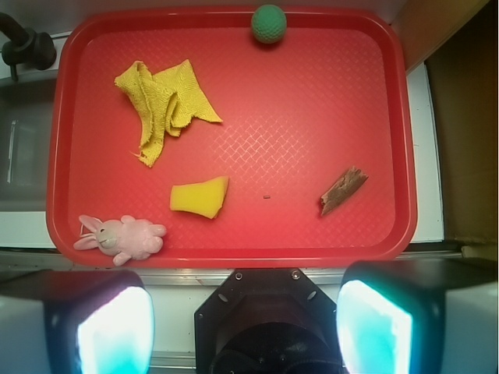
At which pixel can you see the red tray, and how far away, in m?

(312, 93), 0.292 meters

What distance separates the crumpled yellow cloth from the camera?

Approximately 0.272 meters

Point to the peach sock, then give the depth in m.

No peach sock in this image

Point to the green ball.

(269, 22)

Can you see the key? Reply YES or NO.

NO

Locate the wood chip and estimate the distance from the camera (m).

(343, 189), 0.273 meters

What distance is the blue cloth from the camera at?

Not in the image

